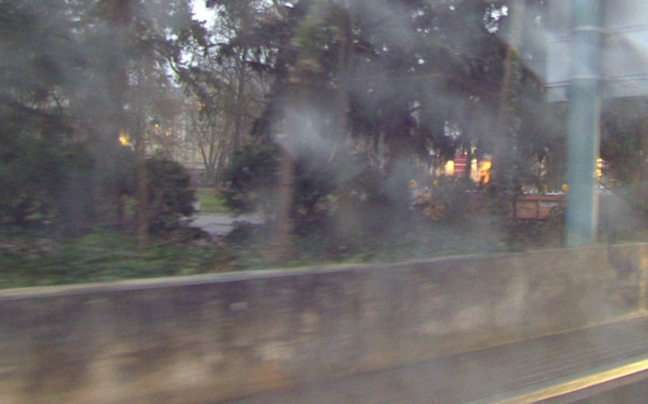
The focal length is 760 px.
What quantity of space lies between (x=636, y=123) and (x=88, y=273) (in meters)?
10.2

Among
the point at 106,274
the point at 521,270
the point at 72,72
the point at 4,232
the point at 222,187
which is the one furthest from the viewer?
the point at 222,187

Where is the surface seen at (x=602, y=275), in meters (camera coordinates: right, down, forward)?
(2.84, 0.72, 7.69)

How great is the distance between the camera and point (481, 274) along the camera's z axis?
6438 mm

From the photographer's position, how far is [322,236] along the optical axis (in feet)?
45.1

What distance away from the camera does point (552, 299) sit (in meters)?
7.09

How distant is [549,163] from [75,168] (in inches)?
307

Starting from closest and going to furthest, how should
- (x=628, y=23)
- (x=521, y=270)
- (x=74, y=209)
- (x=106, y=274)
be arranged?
(x=106, y=274), (x=521, y=270), (x=628, y=23), (x=74, y=209)

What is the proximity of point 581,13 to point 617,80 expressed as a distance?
2.72ft

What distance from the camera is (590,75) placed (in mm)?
8296

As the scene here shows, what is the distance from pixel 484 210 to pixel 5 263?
240 inches

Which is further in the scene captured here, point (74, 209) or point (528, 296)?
point (74, 209)

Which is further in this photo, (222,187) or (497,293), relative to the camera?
(222,187)

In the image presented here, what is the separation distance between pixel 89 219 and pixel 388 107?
5.81 m

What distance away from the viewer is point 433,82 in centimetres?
1216

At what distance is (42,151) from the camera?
491 inches

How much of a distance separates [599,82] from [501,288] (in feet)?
10.0

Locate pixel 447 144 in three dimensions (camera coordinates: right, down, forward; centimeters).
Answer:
(309, -139, 1880)

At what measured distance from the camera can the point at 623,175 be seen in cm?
1201

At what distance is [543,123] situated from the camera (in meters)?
14.8

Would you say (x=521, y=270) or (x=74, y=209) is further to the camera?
(x=74, y=209)

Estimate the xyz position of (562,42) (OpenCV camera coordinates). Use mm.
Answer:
(2844, -1832, 8931)

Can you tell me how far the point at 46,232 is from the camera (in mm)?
13798
